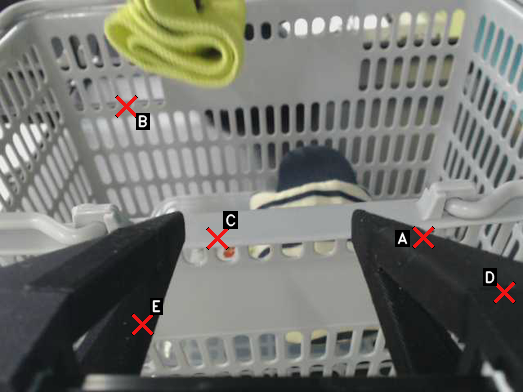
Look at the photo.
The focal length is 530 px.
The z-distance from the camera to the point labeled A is 4.8 in.
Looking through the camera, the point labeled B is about 18.6 in away.
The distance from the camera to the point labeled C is 8.5 in.
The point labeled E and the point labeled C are 3.6 in apart.
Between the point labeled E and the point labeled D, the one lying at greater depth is the point labeled E.
